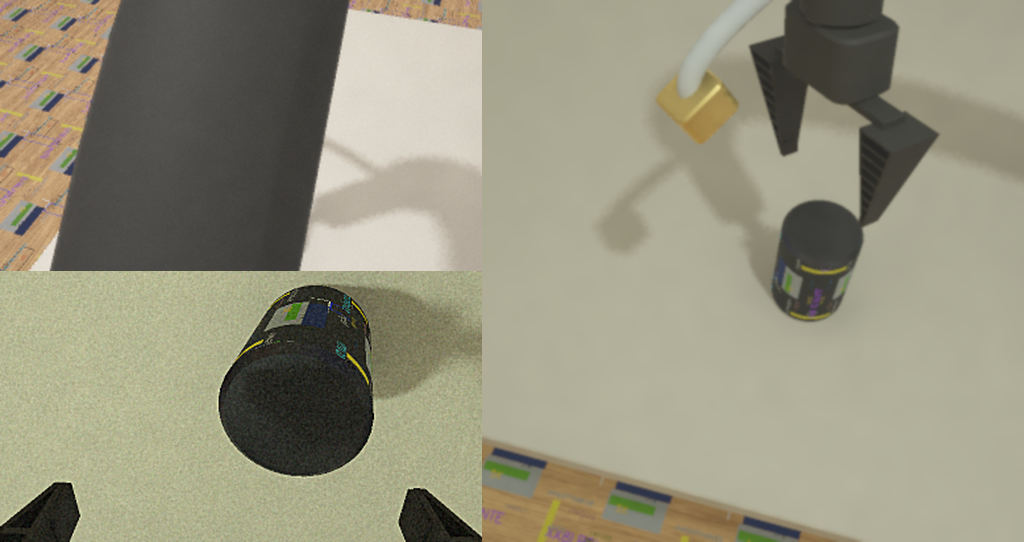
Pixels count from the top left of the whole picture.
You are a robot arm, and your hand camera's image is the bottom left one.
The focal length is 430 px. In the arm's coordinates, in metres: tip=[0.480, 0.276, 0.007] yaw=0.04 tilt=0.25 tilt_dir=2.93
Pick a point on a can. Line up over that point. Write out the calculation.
Can: pixel (302, 384)
Spot straight below the gripper: (280, 386)
Gap right in the image ≈ 0.010 m
Gap up in the image ≈ 0.003 m
Image right, in the arm's axes = (cos(yaw), sin(yaw)) = (cos(0.04), sin(0.04)) = (0.999, 0.040)
Image up, in the arm's axes = (-sin(yaw), cos(yaw)) = (-0.040, 0.999)
Move = gap right × image right + gap up × image up = 0.010 × (0.999, 0.040) + 0.003 × (-0.040, 0.999) = (0.010, 0.003) m
New position = tip + move = (0.480, 0.276) + (0.010, 0.003) = (0.490, 0.279) m
Distance to move = √(0.010² + 0.003²) = 0.010 m
Lined up before the move (within 0.02 m)? 0.010 < 0.02, so yes
